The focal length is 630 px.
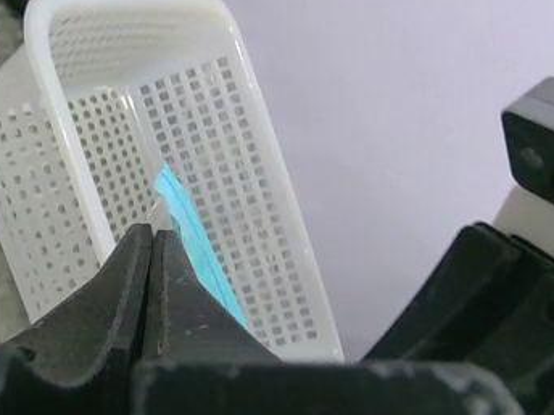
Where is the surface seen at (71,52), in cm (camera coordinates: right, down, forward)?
(-12.8, -9.7, 37.6)

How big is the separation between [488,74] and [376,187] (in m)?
0.180

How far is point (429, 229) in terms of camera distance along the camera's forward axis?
31.15 inches

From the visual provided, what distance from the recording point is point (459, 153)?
75.7cm

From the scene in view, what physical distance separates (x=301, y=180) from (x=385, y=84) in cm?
15.9

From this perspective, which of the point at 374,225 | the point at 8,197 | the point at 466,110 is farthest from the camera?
the point at 374,225

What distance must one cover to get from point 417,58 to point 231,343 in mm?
703

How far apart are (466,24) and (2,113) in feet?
1.821

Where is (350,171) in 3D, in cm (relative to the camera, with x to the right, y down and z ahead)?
(8.8, -4.6, 80.0)

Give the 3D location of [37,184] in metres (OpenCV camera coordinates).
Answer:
(-0.122, -0.012, 0.308)

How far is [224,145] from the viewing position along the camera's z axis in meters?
0.506

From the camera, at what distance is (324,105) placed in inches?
30.96

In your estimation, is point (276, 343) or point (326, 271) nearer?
point (276, 343)

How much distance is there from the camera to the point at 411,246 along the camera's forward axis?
0.804 meters

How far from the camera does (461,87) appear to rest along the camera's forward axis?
736 mm

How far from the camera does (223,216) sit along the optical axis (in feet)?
1.711

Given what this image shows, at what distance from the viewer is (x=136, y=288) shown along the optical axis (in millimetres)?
102

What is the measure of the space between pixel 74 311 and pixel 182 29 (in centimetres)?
40.2

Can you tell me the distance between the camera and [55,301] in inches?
13.28

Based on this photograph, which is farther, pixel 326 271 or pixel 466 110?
pixel 326 271

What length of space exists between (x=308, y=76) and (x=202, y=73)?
31.0cm

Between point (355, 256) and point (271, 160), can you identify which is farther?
point (355, 256)

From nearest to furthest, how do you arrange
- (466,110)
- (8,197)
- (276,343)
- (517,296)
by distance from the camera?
(517,296) → (8,197) → (276,343) → (466,110)
